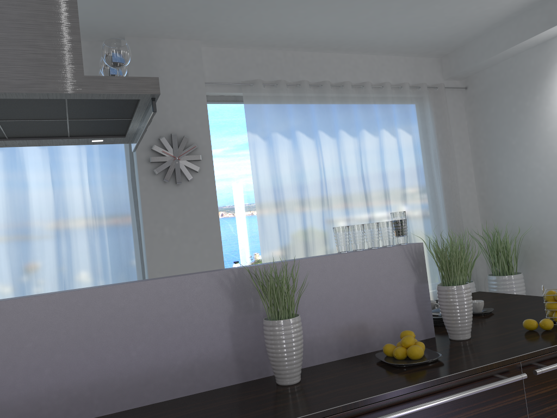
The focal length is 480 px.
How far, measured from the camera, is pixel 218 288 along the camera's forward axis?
1896mm

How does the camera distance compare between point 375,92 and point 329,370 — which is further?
point 375,92

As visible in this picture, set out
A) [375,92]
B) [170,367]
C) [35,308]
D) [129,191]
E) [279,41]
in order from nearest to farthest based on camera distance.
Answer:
[35,308]
[170,367]
[129,191]
[279,41]
[375,92]

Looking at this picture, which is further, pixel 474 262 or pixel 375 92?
pixel 375 92

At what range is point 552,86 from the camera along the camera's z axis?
5.31m

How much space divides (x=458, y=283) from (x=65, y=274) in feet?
11.6

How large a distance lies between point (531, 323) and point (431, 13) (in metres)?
3.80

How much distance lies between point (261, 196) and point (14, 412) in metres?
3.76

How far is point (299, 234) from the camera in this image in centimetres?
528

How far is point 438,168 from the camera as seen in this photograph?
20.0 ft

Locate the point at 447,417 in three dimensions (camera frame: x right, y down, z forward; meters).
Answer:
(0.59, 0.73, 1.68)

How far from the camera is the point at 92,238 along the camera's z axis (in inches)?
176

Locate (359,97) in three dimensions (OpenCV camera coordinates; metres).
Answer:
(0.97, -1.35, 5.81)

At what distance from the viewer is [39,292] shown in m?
4.29

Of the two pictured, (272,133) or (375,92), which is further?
(375,92)

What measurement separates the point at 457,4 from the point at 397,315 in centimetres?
386

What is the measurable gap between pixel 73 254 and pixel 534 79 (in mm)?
5275

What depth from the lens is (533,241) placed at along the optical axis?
5699mm

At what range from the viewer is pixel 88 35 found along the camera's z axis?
459 centimetres

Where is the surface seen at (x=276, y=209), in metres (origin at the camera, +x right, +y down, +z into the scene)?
(-0.02, 0.01, 5.19)

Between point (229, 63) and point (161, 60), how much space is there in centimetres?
77

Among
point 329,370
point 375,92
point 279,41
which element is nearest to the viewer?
point 329,370

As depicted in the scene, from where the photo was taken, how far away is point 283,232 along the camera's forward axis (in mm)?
5231
